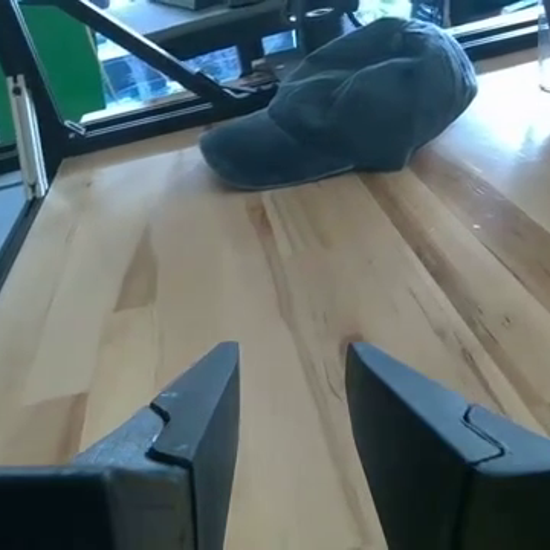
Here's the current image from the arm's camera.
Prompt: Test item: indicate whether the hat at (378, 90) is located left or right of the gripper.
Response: Right

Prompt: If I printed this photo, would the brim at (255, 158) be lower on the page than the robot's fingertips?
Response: No

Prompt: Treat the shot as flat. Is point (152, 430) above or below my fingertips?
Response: Below

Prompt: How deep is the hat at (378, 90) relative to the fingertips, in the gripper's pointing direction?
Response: 34.4 cm

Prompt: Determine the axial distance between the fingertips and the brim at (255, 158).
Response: 36.5 cm

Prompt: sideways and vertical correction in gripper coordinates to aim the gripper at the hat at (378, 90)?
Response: Right 9.4 cm and up 5.7 cm

